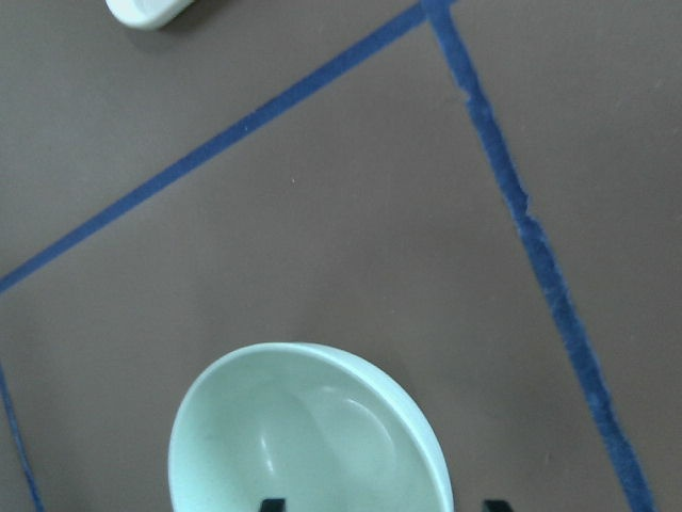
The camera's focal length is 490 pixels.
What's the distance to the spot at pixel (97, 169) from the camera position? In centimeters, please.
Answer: 32.3 centimeters
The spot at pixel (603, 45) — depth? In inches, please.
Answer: 7.7 inches
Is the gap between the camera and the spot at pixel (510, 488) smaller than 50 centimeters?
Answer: yes
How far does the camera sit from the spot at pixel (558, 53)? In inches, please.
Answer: 8.0 inches
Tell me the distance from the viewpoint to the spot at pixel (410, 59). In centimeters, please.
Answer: 23.0 centimeters
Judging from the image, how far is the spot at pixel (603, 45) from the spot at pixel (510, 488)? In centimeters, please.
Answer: 19.2 centimeters
